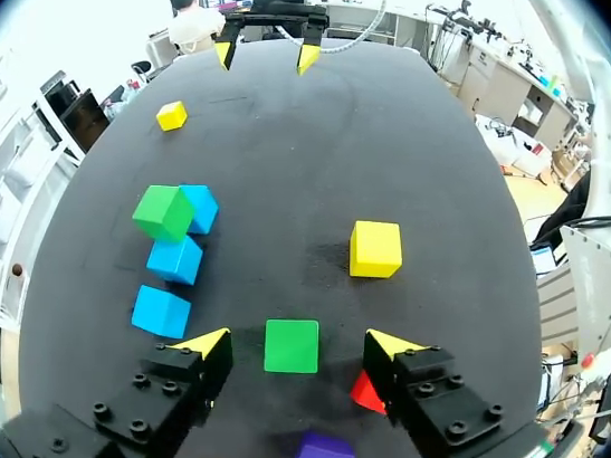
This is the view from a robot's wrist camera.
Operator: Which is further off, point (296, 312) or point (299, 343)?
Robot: point (296, 312)
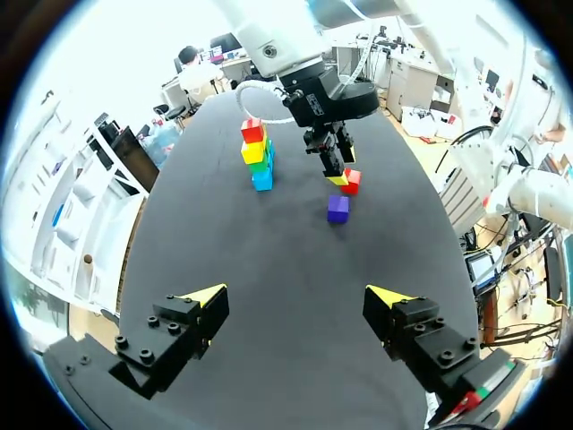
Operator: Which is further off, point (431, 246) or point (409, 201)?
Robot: point (409, 201)
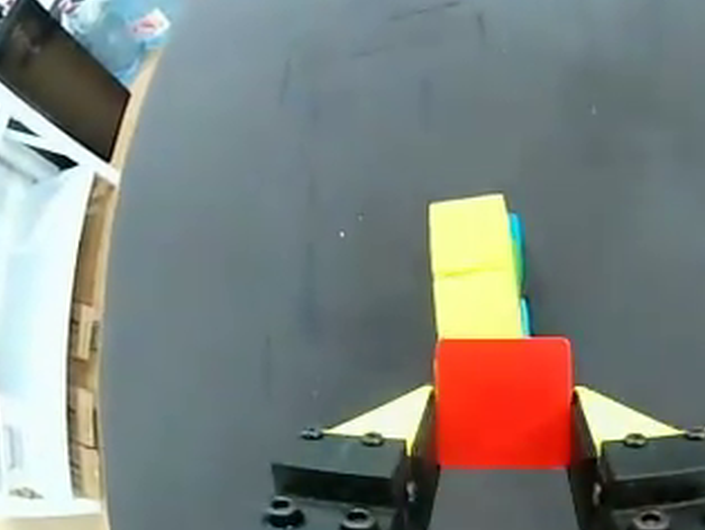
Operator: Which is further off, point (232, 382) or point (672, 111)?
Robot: point (232, 382)
